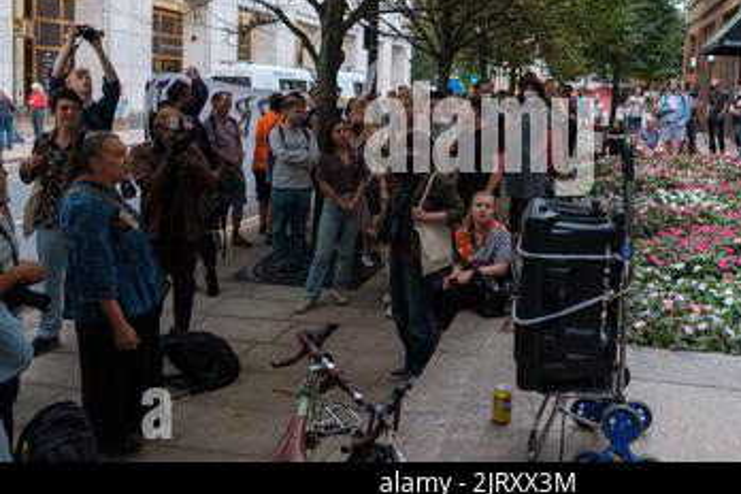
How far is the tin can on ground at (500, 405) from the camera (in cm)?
358.8
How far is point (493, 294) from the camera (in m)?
5.234
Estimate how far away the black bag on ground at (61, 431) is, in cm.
294.9
